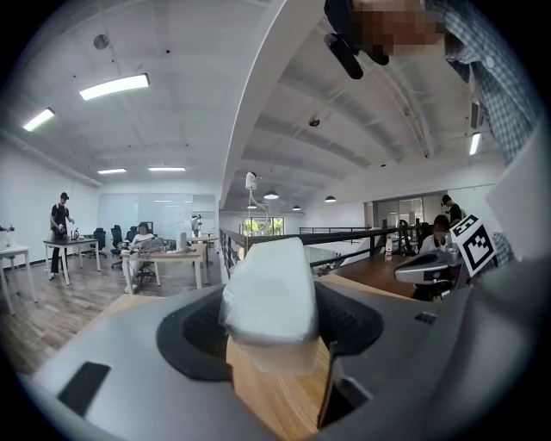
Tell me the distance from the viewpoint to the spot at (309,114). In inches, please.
99.7 inches
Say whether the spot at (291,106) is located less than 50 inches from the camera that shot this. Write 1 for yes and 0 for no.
0
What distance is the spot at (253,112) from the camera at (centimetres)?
102.1 centimetres
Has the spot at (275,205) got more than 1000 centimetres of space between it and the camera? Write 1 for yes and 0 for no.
0
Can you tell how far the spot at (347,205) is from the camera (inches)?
225.0 inches
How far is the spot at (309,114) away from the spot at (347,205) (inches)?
178.8 inches
